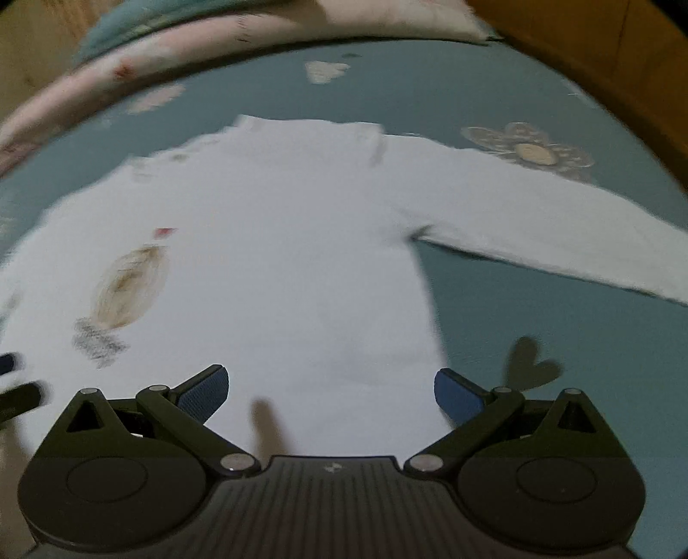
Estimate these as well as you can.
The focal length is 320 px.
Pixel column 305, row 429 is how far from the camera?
16 cm.
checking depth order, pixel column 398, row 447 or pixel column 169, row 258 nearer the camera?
Pixel column 398, row 447.
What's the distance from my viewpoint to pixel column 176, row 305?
21 cm.
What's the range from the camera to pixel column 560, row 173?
25 cm.
